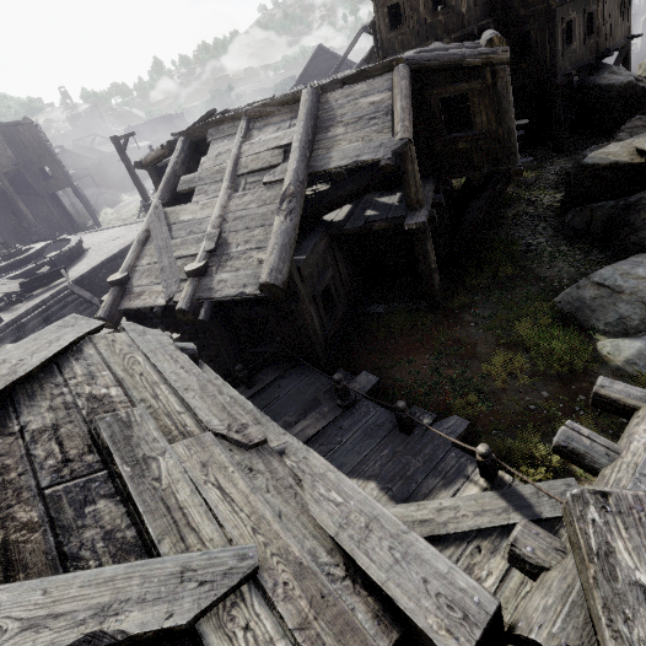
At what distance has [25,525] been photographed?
2.42m

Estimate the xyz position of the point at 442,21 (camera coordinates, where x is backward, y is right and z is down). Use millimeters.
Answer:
(-15637, 5067, -12773)

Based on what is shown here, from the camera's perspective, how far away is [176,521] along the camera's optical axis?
259 cm

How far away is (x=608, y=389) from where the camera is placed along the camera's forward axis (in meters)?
3.53

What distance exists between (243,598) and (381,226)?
8.39m

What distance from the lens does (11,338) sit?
47.9 ft

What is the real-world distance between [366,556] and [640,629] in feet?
4.61

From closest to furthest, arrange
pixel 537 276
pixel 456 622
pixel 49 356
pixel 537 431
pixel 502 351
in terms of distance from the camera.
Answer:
pixel 456 622 → pixel 49 356 → pixel 537 431 → pixel 502 351 → pixel 537 276

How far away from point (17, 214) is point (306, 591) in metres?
39.7

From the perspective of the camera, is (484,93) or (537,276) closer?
(484,93)

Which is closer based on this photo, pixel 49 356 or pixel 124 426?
pixel 124 426

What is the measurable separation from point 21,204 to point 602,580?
32296 mm

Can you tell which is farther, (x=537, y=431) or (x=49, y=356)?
(x=537, y=431)

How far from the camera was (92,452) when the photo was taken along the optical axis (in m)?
3.01

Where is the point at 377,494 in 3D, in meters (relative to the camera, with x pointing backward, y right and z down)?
(-6.26, 0.85, 2.62)

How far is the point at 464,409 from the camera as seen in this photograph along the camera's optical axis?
7538 mm

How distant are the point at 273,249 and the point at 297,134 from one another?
11.2ft

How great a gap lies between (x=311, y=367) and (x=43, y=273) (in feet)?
49.8

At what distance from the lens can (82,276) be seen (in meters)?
17.4

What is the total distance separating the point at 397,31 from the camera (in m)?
17.2

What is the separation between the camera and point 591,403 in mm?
3671

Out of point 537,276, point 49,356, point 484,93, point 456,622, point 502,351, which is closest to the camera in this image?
point 456,622

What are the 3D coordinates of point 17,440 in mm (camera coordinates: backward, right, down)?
(-2944, -2191, 830)
